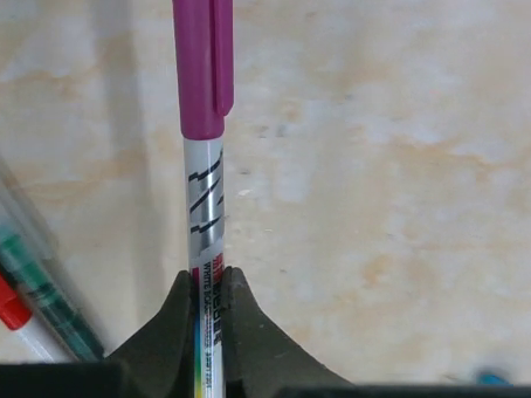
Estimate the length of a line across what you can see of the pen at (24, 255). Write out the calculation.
Actual size ~ 1.3 cm
Endpoints: (5, 269), (40, 244)
Size in pixels = sqrt((40 - 5)**2 + (269 - 244)**2) = 43 px
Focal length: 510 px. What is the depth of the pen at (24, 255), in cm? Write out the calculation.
Depth = focal length * actual size / size in pixels = 510 * 1.3 / 43 = 15.4 cm
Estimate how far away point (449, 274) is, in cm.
22.0
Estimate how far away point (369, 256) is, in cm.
20.5
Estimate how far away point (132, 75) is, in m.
0.159
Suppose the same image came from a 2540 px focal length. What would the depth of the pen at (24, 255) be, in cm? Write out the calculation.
Depth = focal length * actual size / size in pixels = 2540 * 1.3 / 43 = 76.8 cm
